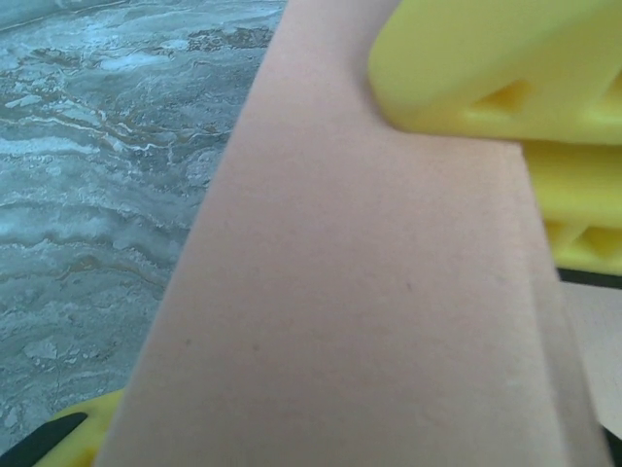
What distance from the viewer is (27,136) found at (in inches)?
7.27

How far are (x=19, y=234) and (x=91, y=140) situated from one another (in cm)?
5.9

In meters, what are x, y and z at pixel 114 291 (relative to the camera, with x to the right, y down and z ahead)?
(-0.076, 0.022, 0.143)

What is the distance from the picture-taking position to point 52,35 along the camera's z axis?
237 mm

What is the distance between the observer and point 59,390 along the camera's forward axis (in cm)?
12.2

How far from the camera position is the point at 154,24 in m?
0.256

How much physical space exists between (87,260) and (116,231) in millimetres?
16

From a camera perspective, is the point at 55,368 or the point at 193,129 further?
the point at 193,129

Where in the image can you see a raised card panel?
[360,293]

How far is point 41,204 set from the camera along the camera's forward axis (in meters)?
0.162

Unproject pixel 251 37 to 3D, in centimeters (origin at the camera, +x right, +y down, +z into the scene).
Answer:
(-4.4, -13.4, 25.9)

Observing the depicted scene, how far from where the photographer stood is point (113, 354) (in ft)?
0.427

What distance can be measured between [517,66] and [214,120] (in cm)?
18.7

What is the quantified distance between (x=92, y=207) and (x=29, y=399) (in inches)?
3.08

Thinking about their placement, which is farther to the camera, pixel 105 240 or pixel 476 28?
pixel 105 240

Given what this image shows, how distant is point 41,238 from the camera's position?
153 mm

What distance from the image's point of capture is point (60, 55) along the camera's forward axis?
0.740ft

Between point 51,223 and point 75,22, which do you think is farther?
point 75,22
